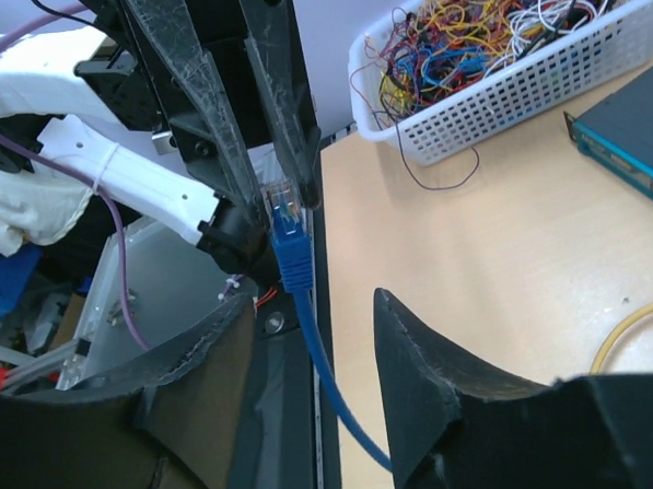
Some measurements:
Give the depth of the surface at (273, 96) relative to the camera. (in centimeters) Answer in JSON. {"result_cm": 14.7}
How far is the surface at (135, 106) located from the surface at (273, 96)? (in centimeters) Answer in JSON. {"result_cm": 20.7}
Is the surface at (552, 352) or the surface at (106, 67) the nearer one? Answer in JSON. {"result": "surface at (106, 67)"}
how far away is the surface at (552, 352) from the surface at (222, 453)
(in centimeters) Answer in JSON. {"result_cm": 34.0}
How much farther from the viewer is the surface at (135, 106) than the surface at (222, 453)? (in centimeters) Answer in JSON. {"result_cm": 20.5}
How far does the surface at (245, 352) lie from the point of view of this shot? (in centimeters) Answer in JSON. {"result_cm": 13.2}
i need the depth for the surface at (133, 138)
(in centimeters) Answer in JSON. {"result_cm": 74.3}
